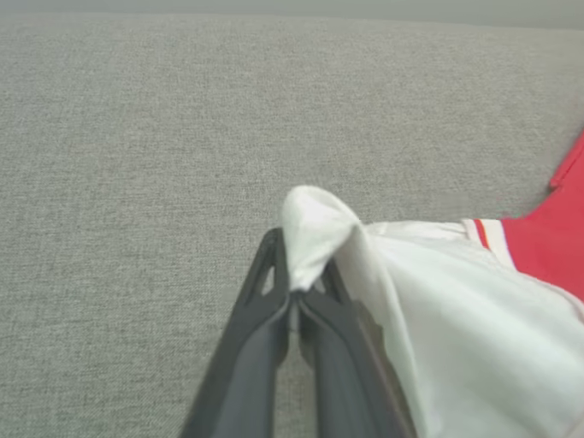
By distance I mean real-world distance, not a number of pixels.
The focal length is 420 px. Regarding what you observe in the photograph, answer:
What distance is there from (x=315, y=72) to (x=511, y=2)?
1.578 feet

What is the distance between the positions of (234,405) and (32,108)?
0.808ft

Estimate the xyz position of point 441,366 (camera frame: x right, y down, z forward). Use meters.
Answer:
(0.042, 0.041, 0.118)

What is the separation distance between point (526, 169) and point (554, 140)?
43 millimetres

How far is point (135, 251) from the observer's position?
0.598 feet

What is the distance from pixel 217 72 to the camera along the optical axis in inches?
11.02

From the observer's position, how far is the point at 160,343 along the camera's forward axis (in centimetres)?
15.9

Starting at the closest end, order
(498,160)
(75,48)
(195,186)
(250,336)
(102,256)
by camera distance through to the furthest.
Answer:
(250,336), (102,256), (195,186), (498,160), (75,48)

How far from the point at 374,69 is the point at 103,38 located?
8.02 inches

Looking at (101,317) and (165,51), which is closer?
(101,317)

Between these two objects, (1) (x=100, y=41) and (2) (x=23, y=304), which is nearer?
(2) (x=23, y=304)

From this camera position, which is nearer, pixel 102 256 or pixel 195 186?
pixel 102 256

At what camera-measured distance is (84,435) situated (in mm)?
138

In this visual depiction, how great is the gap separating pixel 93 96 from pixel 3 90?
5.7 centimetres

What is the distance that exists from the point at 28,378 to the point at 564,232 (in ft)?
0.797

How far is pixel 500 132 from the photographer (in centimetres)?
26.4

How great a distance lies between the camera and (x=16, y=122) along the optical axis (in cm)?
22.8

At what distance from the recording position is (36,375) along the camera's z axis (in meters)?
0.147

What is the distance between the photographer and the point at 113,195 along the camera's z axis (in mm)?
200

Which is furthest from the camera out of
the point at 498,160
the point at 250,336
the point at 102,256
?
the point at 498,160

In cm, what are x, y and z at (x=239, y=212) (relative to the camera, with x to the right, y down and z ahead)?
(-2.5, -0.3, 20.1)

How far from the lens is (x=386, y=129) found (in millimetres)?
253

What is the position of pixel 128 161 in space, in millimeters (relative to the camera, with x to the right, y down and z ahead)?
(-86, -30, 216)
